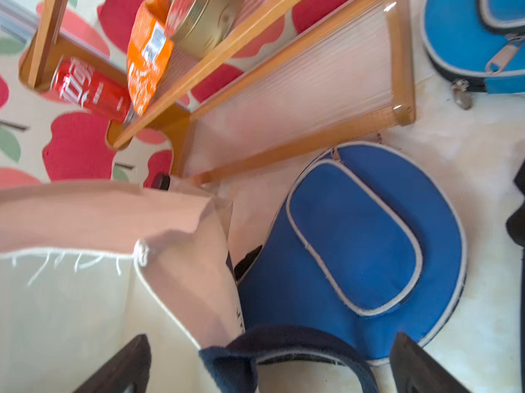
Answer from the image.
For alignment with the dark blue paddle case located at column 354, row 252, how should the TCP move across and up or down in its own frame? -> Go 3.0 in to the right and 2.0 in down.
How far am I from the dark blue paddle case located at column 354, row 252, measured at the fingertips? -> I estimate 6.2 in.
